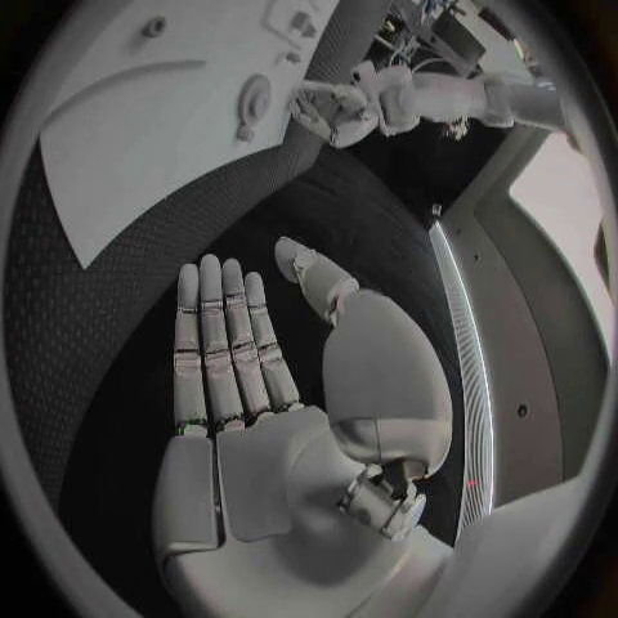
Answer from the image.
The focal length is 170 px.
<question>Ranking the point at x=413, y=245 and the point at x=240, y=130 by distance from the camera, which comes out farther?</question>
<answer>point at x=413, y=245</answer>
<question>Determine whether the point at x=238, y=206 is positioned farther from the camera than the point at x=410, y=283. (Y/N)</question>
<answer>N.</answer>
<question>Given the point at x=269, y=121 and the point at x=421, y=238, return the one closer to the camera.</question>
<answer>point at x=269, y=121</answer>
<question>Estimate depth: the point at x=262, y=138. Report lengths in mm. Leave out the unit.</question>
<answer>240</answer>
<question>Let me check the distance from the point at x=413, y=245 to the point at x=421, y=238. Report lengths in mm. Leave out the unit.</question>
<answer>472</answer>
